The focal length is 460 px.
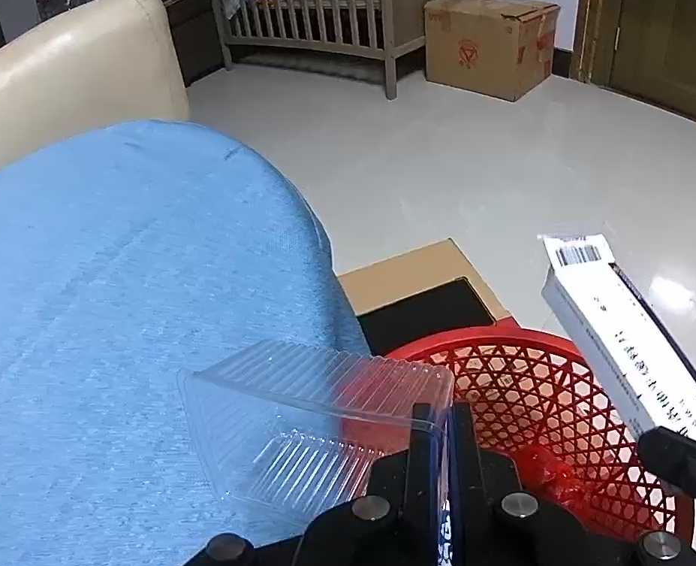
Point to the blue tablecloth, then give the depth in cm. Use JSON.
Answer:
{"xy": [96, 307], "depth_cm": 31.9}

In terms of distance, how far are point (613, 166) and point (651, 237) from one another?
1.218 feet

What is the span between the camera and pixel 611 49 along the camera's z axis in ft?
5.449

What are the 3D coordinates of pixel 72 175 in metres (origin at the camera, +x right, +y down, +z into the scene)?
(-0.354, -0.133, 0.497)

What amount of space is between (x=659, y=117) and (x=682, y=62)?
0.297 m

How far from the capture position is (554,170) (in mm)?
1368

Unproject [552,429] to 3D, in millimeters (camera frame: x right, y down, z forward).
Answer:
(159, 117, 325)

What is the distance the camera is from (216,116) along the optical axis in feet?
6.669

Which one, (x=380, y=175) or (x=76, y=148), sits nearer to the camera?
(x=76, y=148)

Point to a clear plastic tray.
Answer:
(314, 421)

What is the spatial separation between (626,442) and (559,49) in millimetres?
2119

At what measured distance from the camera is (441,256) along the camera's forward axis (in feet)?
1.775

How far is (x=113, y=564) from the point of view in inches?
7.36

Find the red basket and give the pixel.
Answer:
(592, 382)

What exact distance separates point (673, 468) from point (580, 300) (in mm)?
74

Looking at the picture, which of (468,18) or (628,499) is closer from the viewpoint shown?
(628,499)

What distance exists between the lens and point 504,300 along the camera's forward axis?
103.6 centimetres

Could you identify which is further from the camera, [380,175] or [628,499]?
[380,175]

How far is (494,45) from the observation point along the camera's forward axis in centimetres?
160.2

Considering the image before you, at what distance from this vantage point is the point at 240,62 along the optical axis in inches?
99.52
